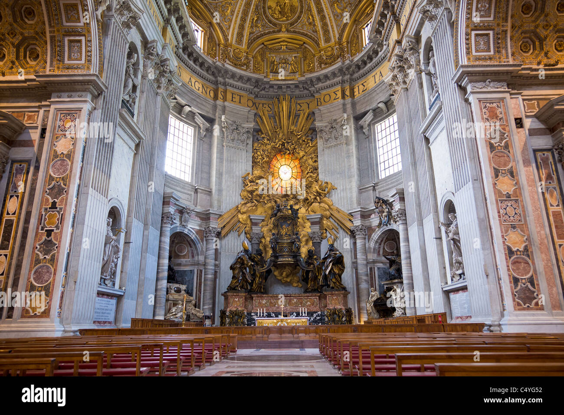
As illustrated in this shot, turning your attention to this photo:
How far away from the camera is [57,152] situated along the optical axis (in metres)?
9.02

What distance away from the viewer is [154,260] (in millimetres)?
13391

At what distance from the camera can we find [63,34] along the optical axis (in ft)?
31.9

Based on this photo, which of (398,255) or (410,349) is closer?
(410,349)

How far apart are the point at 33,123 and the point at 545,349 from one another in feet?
36.0

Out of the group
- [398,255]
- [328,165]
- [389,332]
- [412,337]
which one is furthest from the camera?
[328,165]

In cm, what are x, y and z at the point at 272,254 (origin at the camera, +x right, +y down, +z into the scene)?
(-42, 210, 1730)

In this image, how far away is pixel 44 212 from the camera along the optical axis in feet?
28.2

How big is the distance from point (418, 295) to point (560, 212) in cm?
503

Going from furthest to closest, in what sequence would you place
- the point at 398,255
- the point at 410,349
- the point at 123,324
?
the point at 398,255 > the point at 123,324 > the point at 410,349

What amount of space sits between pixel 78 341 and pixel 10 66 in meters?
9.10

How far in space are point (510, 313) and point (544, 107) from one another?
186 inches

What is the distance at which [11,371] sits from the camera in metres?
2.62

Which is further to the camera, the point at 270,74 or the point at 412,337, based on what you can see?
the point at 270,74

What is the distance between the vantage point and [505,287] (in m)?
7.84

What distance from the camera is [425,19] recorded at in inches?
460

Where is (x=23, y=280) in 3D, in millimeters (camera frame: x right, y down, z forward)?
(-5474, 1549, 8141)

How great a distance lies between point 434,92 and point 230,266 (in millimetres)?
10115

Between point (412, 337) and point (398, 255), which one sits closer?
point (412, 337)

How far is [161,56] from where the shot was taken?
1423 cm

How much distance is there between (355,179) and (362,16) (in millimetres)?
8998

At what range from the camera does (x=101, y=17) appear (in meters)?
10.2

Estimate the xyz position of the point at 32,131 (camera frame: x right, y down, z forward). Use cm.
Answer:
(-613, -187, 944)
